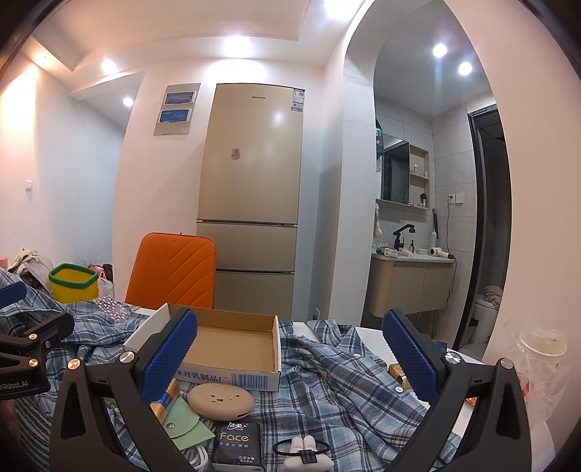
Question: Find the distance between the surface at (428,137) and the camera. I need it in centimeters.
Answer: Its depth is about 178.9 cm.

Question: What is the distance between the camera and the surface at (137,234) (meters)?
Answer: The surface at (137,234) sits about 1.454 m away.

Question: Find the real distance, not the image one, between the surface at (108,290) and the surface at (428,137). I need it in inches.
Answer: Estimated: 147.6 in.

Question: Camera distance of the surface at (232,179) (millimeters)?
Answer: It's about 1060 mm away.

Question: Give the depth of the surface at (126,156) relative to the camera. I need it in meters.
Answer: That's 1.364 m.

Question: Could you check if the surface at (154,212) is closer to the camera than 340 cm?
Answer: yes

